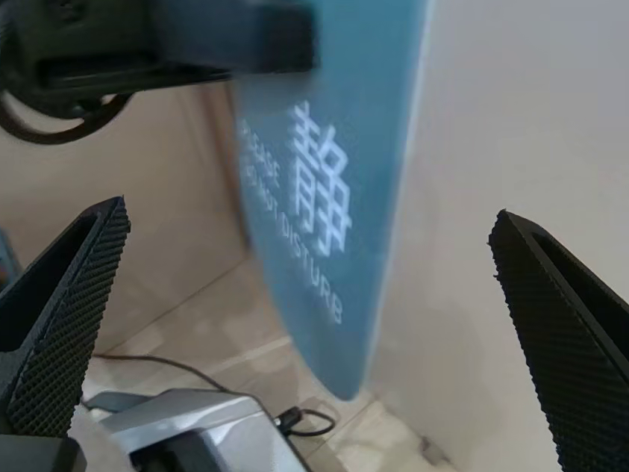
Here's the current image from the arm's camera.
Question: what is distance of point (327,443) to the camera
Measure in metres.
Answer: 0.862 m

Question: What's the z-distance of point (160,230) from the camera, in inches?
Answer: 36.7 in

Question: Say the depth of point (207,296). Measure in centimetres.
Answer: 110.1 cm

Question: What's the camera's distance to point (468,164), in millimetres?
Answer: 380 mm

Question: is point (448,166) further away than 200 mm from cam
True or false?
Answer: true

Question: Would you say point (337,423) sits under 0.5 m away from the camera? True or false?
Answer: false

